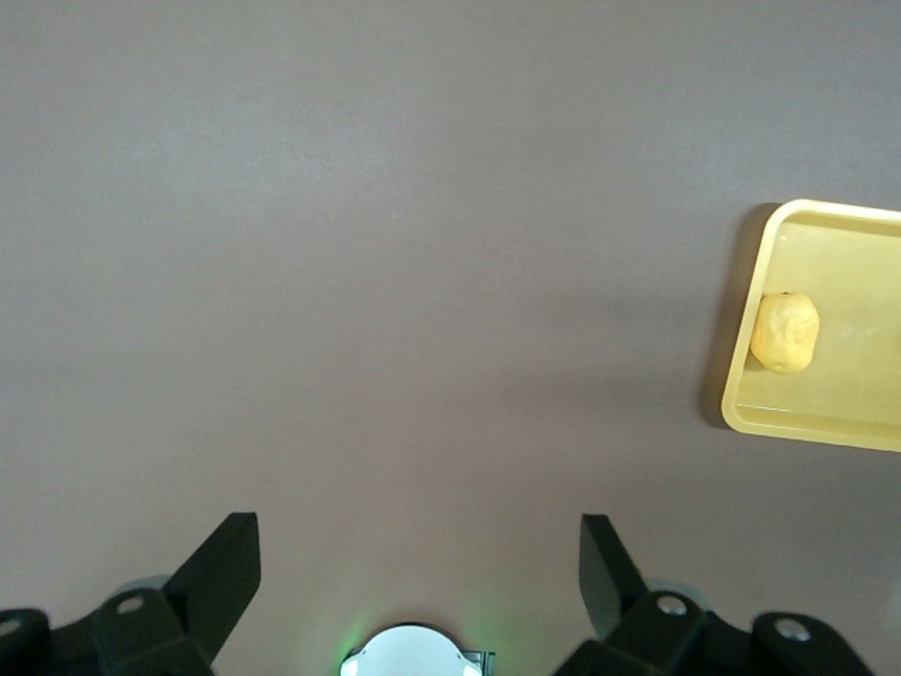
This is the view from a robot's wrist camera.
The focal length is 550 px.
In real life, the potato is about 88 mm long.
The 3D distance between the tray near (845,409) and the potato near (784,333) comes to 143 mm.
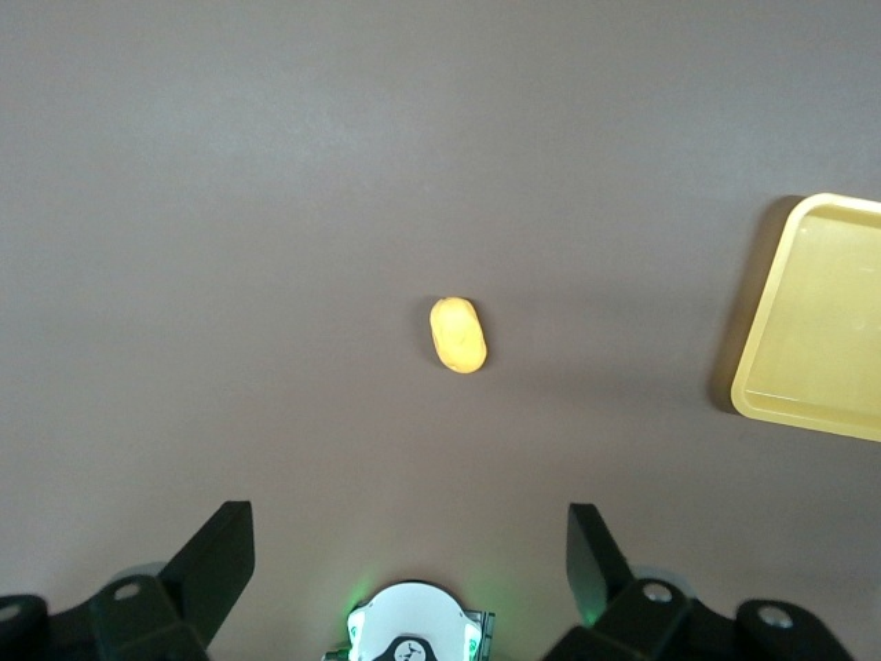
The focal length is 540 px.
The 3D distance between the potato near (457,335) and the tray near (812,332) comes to 415 mm.
